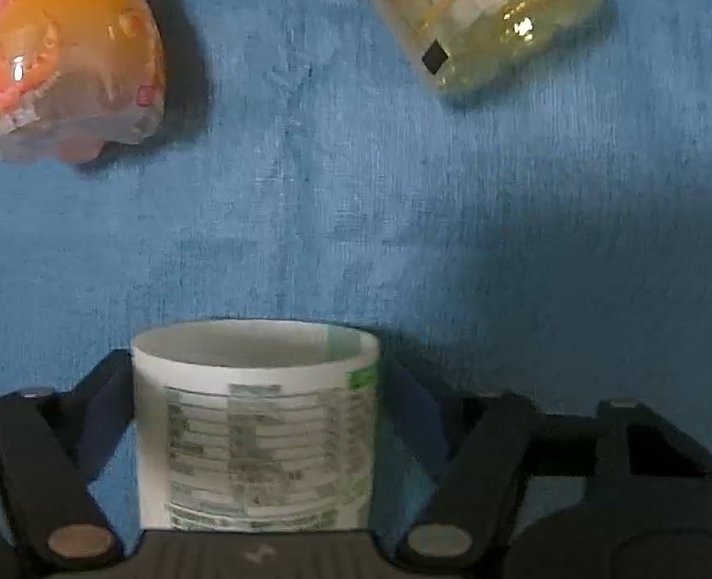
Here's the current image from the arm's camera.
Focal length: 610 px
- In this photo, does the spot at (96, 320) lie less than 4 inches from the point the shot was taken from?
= No.
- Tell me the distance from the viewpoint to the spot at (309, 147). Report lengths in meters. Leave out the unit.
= 0.175
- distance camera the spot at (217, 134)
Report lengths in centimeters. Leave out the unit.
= 17.9
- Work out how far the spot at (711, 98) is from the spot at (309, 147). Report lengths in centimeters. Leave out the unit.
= 12.2
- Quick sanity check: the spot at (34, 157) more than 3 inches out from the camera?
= Yes.
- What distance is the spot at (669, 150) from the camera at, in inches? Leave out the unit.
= 6.1
